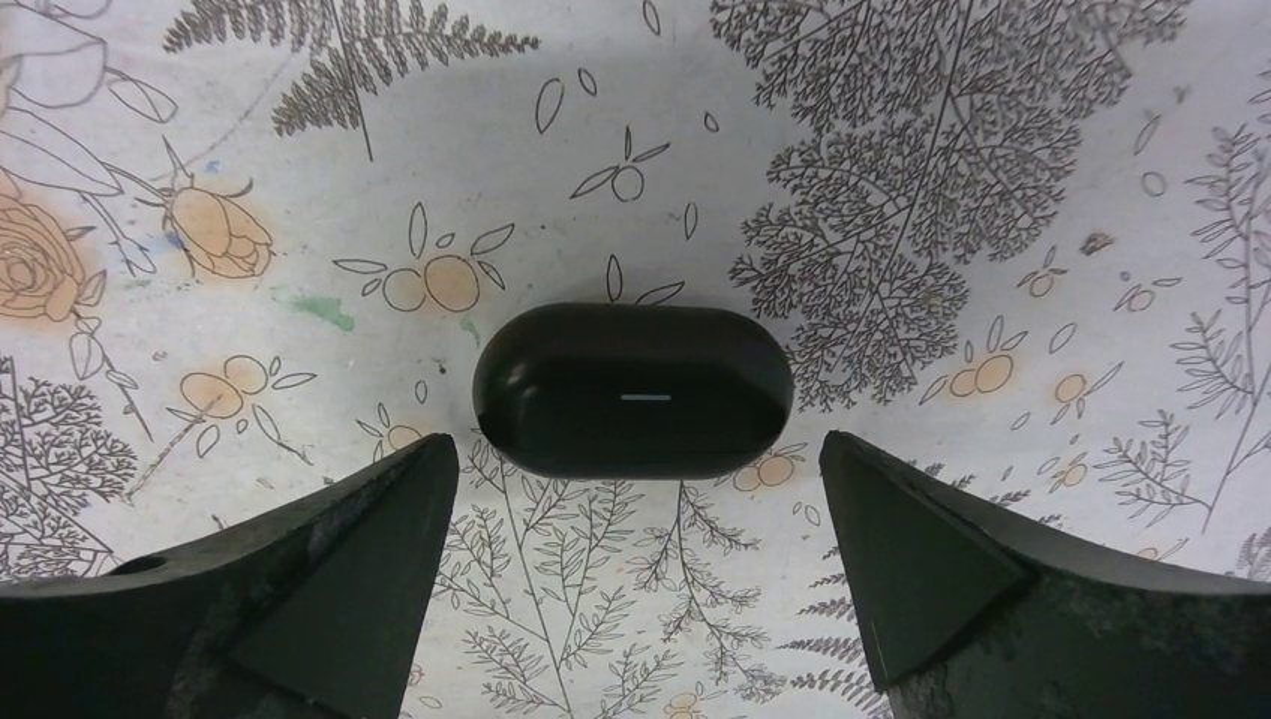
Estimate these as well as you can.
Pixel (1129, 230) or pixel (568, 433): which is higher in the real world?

Pixel (568, 433) is higher.

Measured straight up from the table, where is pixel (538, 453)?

It's 2.1cm up.

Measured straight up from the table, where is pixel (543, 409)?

It's 2.1cm up.

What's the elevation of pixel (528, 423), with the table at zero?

It's 2.1cm up.

